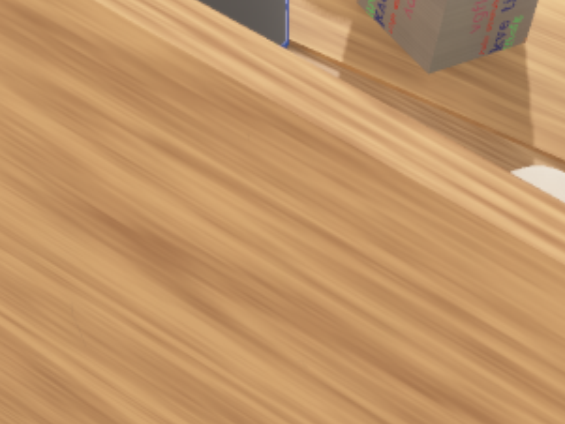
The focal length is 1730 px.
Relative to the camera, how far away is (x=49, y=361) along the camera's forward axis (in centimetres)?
57.1

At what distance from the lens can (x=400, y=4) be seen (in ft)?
3.071

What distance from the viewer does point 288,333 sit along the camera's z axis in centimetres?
49.2

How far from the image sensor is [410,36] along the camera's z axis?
938 millimetres

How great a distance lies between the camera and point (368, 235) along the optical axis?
1.481 ft

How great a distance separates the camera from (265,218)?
1.547 ft
